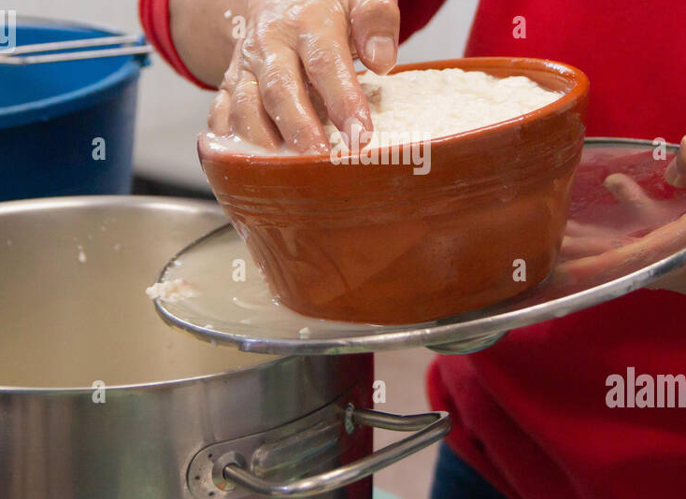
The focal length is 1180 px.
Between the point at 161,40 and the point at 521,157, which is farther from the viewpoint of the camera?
the point at 161,40

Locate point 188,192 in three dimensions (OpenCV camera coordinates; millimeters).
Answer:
(-358, -132, 2738)

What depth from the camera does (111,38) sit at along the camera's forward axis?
117 cm

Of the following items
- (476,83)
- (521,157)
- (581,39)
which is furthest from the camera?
(581,39)

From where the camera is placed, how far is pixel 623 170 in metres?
0.79

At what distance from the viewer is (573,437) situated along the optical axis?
937 millimetres

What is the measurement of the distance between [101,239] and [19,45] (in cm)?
43

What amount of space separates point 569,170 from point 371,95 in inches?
5.2

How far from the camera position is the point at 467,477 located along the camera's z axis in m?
1.07

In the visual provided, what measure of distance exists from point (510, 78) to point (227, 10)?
0.84ft

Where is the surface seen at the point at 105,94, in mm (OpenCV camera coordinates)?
(-205, -133, 1016)

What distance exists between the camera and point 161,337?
3.22ft

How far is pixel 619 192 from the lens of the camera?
30.2 inches

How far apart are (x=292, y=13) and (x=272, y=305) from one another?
186 millimetres

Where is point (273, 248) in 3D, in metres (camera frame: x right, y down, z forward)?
(-0.04, 0.00, 0.66)

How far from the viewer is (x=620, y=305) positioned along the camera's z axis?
3.02 ft

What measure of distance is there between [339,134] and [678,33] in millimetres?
343

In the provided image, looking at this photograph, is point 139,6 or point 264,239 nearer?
point 264,239

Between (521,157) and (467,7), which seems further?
(467,7)

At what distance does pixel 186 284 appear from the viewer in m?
0.73

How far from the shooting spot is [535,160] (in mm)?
619

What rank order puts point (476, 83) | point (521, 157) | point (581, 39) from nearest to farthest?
1. point (521, 157)
2. point (476, 83)
3. point (581, 39)

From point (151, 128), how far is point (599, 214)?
2.42 m
